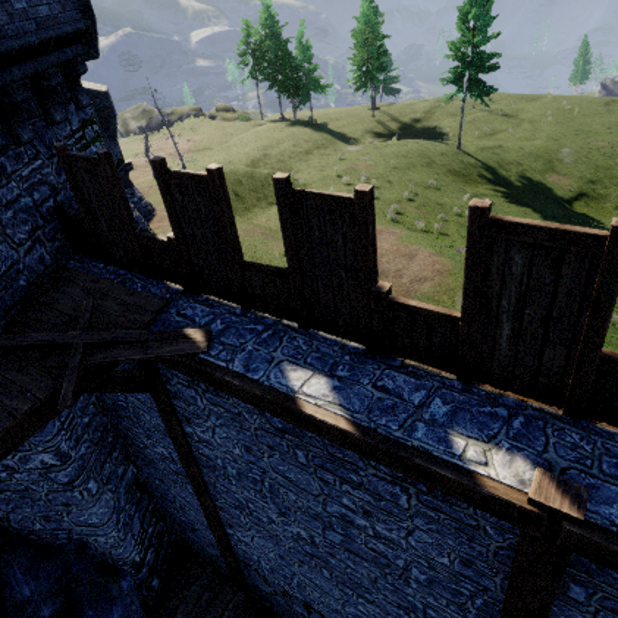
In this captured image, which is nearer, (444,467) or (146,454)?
(444,467)

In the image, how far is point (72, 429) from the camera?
8138 millimetres

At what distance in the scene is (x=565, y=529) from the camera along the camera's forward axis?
384cm

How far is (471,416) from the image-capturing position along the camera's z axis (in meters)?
4.66

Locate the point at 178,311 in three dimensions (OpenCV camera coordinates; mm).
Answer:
(-1826, 14, 6598)

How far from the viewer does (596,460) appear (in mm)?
4157

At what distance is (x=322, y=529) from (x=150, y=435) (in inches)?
143

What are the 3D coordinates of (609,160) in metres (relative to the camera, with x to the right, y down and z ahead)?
(25.97, -12.91, 39.33)

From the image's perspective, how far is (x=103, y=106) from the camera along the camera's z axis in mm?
17907

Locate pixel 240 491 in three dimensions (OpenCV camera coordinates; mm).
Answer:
(-1102, 2856, 7780)

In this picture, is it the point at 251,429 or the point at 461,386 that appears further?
the point at 251,429

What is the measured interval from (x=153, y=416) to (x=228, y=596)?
559cm

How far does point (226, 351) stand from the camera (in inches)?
230

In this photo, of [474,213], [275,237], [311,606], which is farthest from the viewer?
[275,237]

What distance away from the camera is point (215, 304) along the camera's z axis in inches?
261

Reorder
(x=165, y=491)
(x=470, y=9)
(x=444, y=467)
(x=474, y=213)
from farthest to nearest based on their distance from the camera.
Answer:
(x=470, y=9) > (x=165, y=491) > (x=444, y=467) > (x=474, y=213)

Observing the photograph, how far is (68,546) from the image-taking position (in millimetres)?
9498

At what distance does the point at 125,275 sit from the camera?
755 centimetres

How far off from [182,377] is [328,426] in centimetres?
250

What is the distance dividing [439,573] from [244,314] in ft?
12.6

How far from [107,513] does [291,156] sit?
3794 centimetres

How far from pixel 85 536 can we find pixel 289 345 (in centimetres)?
656
